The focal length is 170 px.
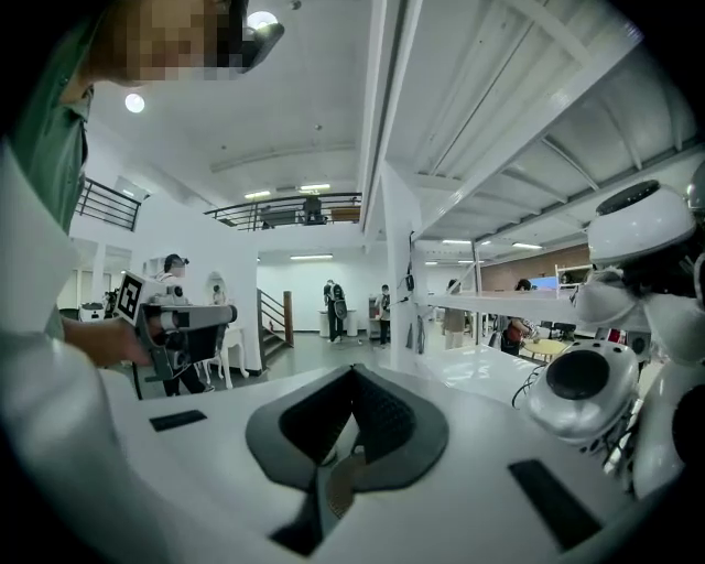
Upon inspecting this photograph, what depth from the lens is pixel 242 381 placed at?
187.6 centimetres

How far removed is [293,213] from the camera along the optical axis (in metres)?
4.012

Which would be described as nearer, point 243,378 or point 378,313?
point 243,378

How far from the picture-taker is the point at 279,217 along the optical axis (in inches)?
154.47

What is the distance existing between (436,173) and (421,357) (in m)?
2.080

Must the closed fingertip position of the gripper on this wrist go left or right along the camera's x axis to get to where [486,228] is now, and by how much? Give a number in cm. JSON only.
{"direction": "right", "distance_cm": 88.8}

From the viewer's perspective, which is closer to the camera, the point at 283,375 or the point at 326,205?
the point at 283,375

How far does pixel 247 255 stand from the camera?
2.226m

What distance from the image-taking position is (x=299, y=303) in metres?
4.860

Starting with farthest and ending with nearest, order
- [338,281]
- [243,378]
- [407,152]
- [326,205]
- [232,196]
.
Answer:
[232,196], [338,281], [326,205], [243,378], [407,152]

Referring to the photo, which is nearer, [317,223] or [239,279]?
[239,279]

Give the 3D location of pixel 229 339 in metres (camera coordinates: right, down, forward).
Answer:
(-1.594, 0.723, 1.808)

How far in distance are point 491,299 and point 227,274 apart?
2.888 m

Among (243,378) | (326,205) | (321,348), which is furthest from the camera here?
(326,205)

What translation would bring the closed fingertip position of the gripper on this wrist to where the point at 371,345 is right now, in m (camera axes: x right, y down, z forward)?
(0.434, 1.343, 3.532)

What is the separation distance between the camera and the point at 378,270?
4981 mm

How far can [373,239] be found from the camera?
3.590m

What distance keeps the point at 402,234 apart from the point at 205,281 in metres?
2.836

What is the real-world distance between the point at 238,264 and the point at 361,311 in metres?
3.525

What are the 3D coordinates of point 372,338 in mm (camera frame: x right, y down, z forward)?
(572, 1577, 4633)

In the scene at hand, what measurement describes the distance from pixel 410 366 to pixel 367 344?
2.709 m

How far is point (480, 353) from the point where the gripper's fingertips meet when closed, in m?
1.302

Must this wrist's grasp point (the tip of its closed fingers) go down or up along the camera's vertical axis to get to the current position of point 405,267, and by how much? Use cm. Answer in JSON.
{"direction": "up", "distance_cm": 17.7}

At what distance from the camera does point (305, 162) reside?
202.06 inches

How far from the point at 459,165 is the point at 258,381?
3.799m

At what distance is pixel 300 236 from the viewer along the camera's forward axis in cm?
384.0

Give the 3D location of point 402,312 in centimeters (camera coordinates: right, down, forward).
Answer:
(36.0, 20.6, 117.1)
